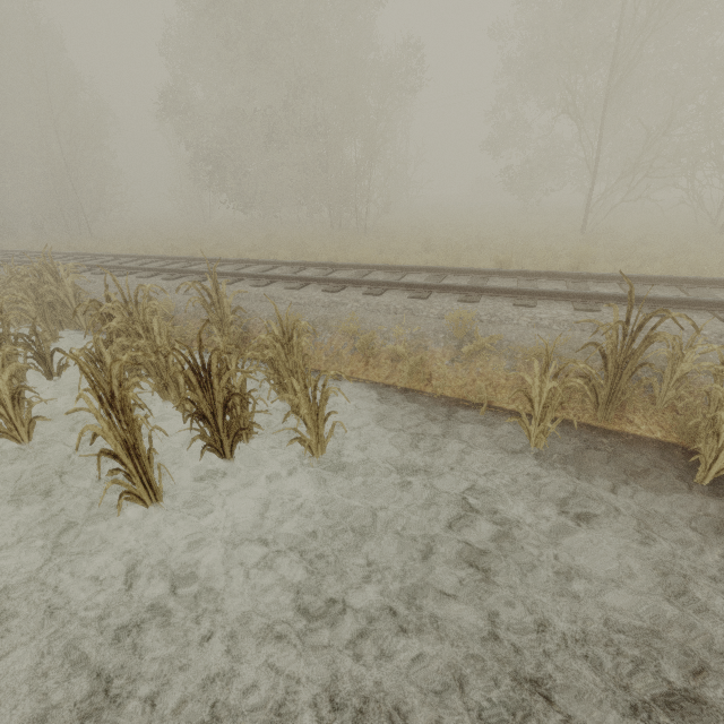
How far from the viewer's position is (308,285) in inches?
340

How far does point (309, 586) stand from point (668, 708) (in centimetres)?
250

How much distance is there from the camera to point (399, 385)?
544 cm

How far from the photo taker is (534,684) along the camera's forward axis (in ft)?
7.89

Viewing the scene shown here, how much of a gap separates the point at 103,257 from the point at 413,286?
12310 mm

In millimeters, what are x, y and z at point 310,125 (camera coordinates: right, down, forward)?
(-2477, -11406, 17422)

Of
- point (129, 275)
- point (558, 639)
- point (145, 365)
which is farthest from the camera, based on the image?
point (129, 275)

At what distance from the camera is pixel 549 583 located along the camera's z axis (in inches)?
117

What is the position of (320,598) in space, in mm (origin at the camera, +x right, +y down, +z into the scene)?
(-338, 1940, 2963)

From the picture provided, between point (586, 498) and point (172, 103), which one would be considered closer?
point (586, 498)

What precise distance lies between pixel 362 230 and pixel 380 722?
20510 millimetres

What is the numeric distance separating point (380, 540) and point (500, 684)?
1338mm

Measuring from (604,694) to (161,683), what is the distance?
9.74 ft

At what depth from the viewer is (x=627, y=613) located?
2736 millimetres

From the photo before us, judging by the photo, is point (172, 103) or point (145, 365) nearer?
point (145, 365)

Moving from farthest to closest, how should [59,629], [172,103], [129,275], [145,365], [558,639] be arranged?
[172,103]
[129,275]
[145,365]
[59,629]
[558,639]

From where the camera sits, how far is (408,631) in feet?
8.91

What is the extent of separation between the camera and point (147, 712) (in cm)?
238

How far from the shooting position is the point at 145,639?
2.77 metres

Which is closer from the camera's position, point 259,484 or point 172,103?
point 259,484

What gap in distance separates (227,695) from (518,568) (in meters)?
2.39

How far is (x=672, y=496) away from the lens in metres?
3.62

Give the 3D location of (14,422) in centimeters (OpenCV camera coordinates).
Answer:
(-449, 78, 468)
